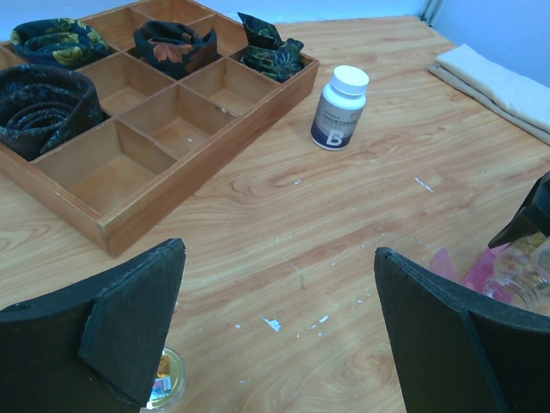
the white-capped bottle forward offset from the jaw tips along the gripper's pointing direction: 24.0 centimetres
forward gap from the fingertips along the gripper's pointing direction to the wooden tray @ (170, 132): 22.2 centimetres
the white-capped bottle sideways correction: 6.2 centimetres to the right
